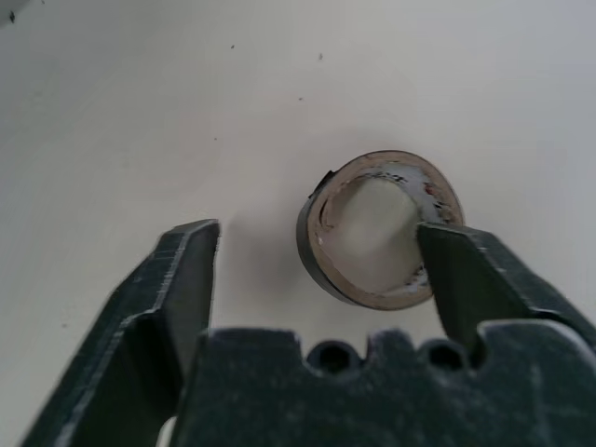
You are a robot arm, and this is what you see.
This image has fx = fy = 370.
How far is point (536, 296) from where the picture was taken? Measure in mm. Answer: 64
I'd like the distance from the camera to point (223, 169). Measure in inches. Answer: 4.8
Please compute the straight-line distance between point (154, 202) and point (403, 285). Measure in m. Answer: 0.082
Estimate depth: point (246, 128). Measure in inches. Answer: 4.9
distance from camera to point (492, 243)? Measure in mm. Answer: 78
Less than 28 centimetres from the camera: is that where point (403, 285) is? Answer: yes
